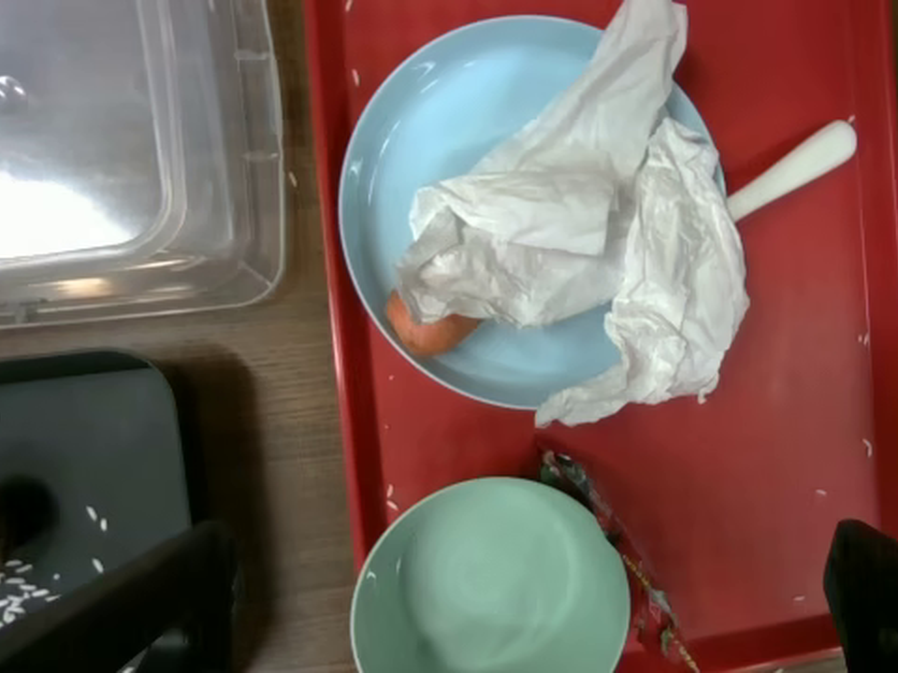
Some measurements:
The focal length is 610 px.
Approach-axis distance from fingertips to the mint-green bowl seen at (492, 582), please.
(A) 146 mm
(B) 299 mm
A

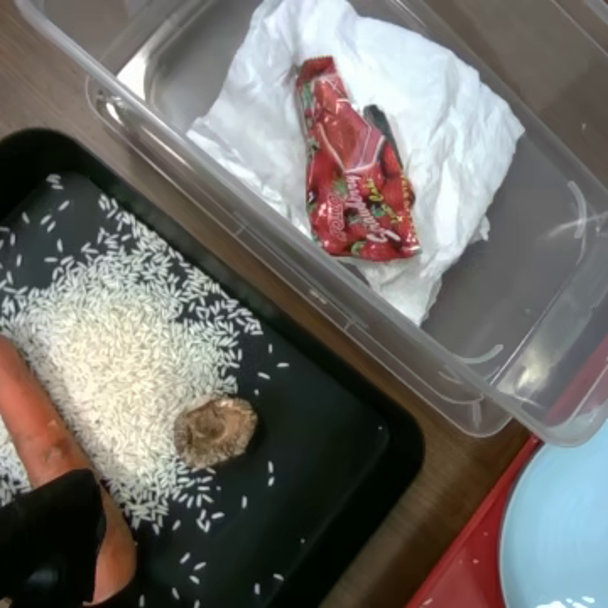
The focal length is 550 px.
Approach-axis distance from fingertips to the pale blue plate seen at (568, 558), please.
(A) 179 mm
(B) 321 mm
A

